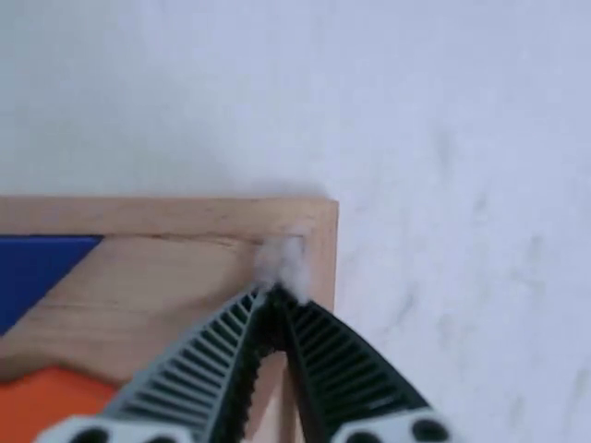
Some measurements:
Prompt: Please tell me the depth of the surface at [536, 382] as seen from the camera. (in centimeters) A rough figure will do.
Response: Around 14 cm.

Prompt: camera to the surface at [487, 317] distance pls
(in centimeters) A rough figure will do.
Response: Maybe 13 cm.

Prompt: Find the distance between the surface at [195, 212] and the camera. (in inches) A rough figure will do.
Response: Roughly 5 in from the viewpoint.

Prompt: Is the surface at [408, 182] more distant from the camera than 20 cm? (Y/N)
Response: N

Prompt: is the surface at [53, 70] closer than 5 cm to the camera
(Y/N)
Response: N

